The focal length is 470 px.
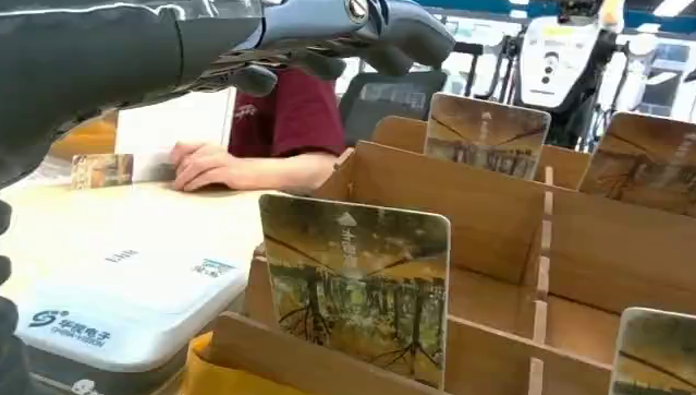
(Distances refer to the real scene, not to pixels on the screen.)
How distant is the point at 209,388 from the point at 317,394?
33 mm

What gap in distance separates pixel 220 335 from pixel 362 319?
43 millimetres

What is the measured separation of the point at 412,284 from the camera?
0.399ft

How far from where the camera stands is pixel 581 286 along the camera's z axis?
0.208m

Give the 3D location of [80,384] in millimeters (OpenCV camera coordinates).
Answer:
(-105, 73, 179)

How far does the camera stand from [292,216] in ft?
0.414

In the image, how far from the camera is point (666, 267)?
19.6cm

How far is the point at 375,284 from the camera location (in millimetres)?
125

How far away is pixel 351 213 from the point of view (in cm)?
11.9

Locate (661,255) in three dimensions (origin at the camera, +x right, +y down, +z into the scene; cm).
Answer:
(12.9, 2.4, 19.6)

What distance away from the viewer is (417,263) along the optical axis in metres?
0.119

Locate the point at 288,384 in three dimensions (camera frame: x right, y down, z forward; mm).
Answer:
(-17, 53, 132)

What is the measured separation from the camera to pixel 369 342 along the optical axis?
0.132m

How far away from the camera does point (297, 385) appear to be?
13.1 centimetres

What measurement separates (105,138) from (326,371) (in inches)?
19.80

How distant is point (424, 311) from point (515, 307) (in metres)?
0.093
